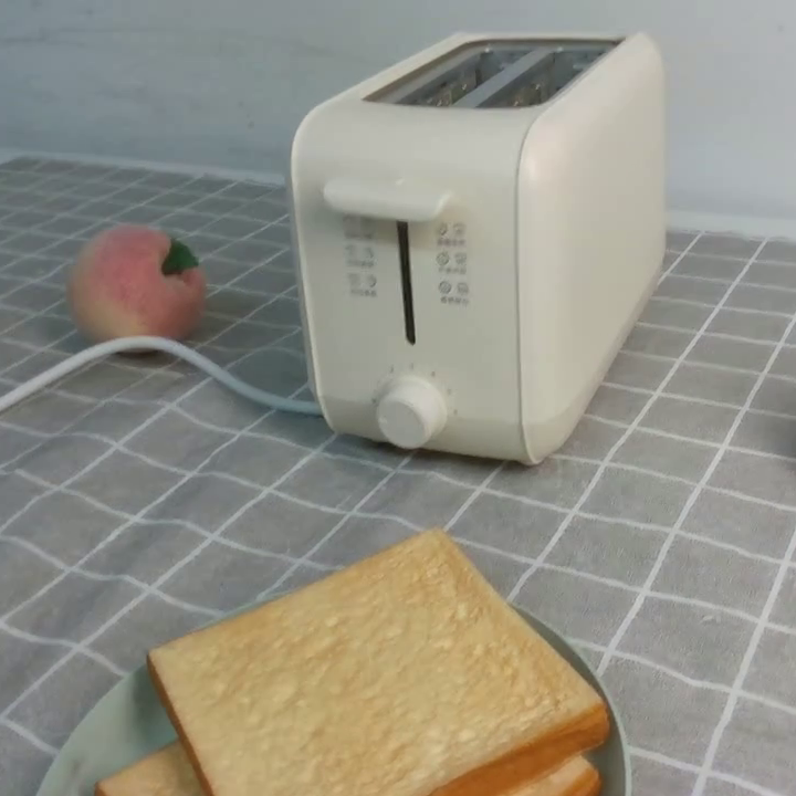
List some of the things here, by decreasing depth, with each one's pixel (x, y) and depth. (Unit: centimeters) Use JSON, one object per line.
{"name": "pink peach", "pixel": [126, 280], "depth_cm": 58.6}
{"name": "white toaster", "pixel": [479, 221], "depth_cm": 40.9}
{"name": "light green plate", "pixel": [129, 723], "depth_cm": 34.8}
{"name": "toasted bread slice", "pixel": [399, 671], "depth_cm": 32.9}

